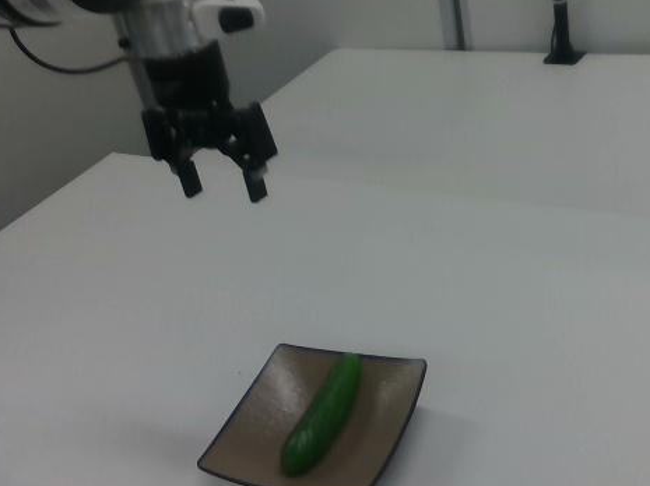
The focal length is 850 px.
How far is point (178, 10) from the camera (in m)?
0.777
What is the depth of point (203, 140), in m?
0.863
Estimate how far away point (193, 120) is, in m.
0.856
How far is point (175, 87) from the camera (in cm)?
81.2
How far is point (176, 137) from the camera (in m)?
0.872
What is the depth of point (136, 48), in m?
0.801
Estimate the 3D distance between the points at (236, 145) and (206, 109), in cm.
4.6
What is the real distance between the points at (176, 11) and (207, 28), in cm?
3.2
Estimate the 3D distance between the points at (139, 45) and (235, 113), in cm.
10.8
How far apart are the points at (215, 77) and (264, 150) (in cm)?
8.5
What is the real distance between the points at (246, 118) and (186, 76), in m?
0.068
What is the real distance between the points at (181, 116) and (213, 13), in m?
0.120
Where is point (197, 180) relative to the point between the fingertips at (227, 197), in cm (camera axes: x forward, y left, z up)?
2.3, 3.6, 1.9
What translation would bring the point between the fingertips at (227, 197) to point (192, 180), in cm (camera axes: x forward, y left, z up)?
1.5, 4.1, 1.9
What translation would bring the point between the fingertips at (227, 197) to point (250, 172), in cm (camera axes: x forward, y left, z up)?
-4.7, -3.3, 2.4
